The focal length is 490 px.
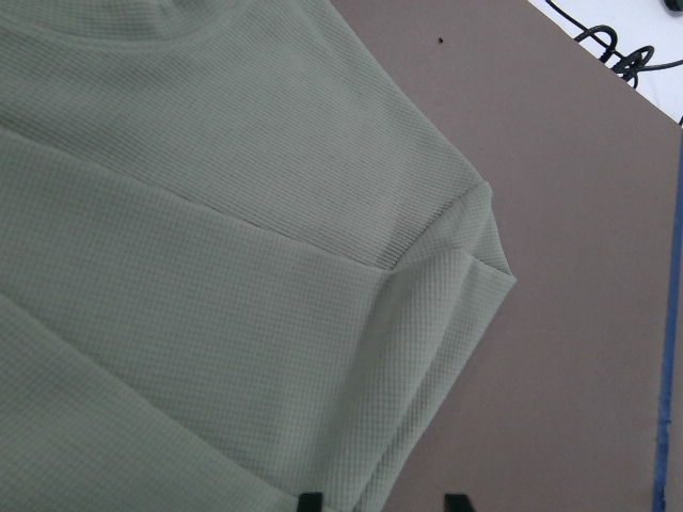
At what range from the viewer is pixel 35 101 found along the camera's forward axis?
182 millimetres

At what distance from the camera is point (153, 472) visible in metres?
0.166

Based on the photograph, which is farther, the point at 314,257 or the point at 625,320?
the point at 625,320

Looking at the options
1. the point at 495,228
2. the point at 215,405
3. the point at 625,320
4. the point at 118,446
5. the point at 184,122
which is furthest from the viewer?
the point at 625,320

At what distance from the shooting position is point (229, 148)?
0.212 m

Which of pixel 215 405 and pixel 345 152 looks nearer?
pixel 215 405

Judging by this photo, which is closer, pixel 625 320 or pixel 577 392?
pixel 577 392

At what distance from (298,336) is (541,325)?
14.1 centimetres

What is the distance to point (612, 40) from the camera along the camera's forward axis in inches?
16.96

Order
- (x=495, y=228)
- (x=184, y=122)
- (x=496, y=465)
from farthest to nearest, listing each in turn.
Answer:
(x=495, y=228) > (x=496, y=465) > (x=184, y=122)

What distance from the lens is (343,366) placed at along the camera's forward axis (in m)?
0.210

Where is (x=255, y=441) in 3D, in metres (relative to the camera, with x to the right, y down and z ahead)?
(-0.033, 0.070, 0.186)

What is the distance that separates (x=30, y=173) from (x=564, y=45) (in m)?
0.328

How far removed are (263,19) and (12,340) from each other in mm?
172

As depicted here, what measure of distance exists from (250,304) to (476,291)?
108 millimetres

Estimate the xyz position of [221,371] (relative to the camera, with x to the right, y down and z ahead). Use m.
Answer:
(-0.046, 0.045, 0.188)

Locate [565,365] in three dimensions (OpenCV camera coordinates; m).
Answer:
(0.121, 0.060, 0.269)

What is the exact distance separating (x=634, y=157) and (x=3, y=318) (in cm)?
37.3

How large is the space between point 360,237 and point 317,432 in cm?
8.8

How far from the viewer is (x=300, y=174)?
0.734 feet

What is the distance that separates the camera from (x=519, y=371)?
254mm

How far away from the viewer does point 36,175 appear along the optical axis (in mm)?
176

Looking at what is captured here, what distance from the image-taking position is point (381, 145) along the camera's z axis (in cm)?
24.8
